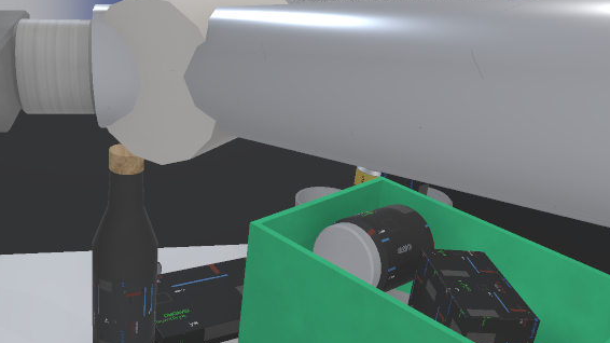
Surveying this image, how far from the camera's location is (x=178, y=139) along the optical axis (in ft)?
1.437

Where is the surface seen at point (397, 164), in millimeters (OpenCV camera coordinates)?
(39, -3, 304)

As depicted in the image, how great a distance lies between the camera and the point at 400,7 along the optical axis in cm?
30.7

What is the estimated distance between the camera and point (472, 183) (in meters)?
0.274

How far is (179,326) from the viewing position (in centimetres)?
72.3

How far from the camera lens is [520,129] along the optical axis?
23.8cm

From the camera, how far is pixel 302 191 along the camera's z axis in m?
0.885

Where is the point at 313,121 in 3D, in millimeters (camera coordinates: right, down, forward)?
(4, -23, 332)

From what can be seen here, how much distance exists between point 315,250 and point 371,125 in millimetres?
409

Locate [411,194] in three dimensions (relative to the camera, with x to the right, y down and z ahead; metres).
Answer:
(0.112, 0.025, 0.756)

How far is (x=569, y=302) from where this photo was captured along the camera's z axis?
2.164ft

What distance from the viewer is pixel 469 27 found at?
264 mm

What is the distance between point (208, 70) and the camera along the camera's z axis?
39.9 centimetres
